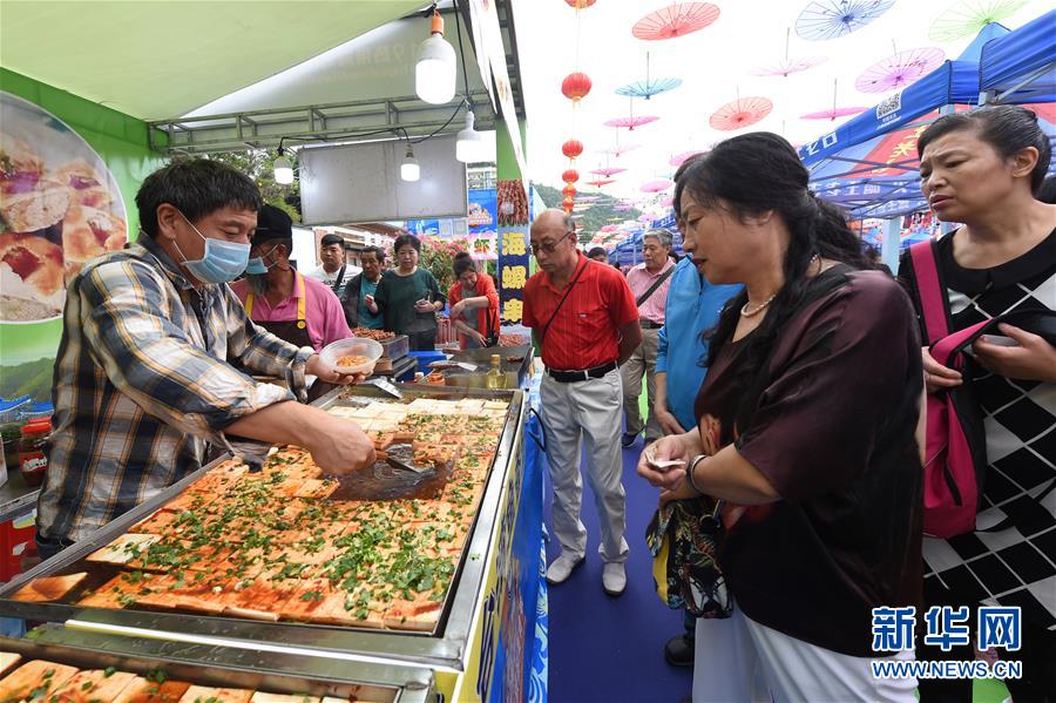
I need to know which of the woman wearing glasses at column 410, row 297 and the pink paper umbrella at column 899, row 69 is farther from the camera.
The pink paper umbrella is further.

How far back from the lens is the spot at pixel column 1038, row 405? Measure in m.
Estimated at 1.038 meters.

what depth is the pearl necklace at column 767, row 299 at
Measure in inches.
Looks like 38.9 inches.

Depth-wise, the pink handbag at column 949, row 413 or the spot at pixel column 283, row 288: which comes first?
The pink handbag at column 949, row 413, I think.

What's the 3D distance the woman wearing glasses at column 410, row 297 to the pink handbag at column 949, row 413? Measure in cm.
Close to 284.8 centimeters.

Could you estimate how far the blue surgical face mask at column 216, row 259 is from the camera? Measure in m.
I'd say 1.103 meters.

